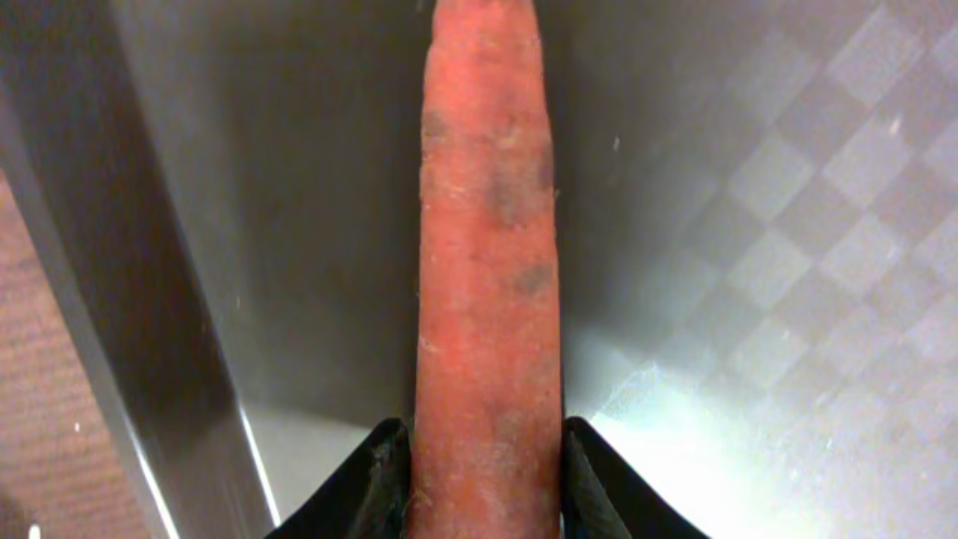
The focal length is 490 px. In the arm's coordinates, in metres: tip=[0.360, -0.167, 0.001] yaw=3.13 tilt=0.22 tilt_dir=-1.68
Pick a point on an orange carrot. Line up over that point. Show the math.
Orange carrot: at (487, 434)
Going straight down, the gripper lands at: (478, 442)
Error right in the picture ≈ 0.001 m
Error up in the picture ≈ 0.011 m
Picture right, in the arm's axes = (cos(yaw), sin(yaw)) = (cos(3.13), sin(3.13)) = (-1.000, 0.012)
Picture up, in the arm's axes = (-sin(yaw), cos(yaw)) = (-0.012, -1.000)
Move = error right × picture right + error up × picture up = 0.001 × (-1.000, 0.012) + 0.011 × (-0.012, -1.000) = (-0.001, -0.011) m
Target = tip + move = (0.360, -0.167) + (-0.001, -0.011) = (0.359, -0.178) m
Length of the move = √((-0.001)² + (-0.011)²) = 0.011 m
Lined up to begin with (within 0.02 m)? 0.011 < 0.02, so yes
